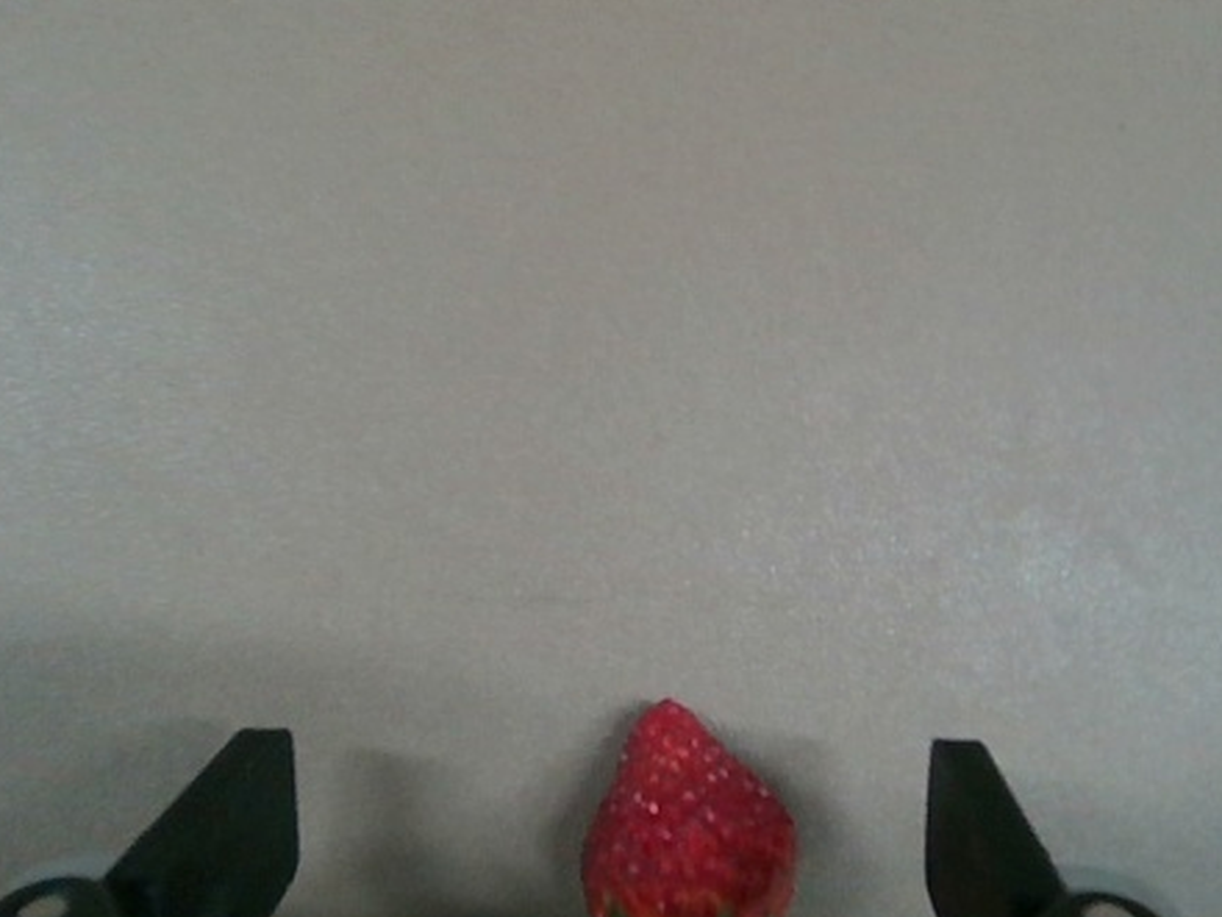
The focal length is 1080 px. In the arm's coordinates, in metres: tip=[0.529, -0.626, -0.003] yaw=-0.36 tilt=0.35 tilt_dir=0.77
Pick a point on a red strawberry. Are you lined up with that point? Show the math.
Red strawberry: pixel (687, 873)
Spot straight below the gripper: (613, 799)
Gap right in the picture ≈ 0.009 m
Gap up in the picture ≈ -0.008 m
Picture right, in the arm's axes = (cos(yaw), sin(yaw)) = (cos(-0.36), sin(-0.36)) = (0.936, -0.352)
Picture up, in the arm's axes = (-sin(yaw), cos(yaw)) = (0.352, 0.936)
Move = gap right × picture right + gap up × picture up = 0.009 × (0.936, -0.352) + (-0.008) × (0.352, 0.936) = (0.006, -0.011) m
Target = tip + move = (0.529, -0.626) + (0.006, -0.011) = (0.535, -0.637) m
Distance to move = √(0.006² + (-0.011)²) = 0.013 m
Lined up (within 0.02 m)? 0.013 < 0.02, so yes
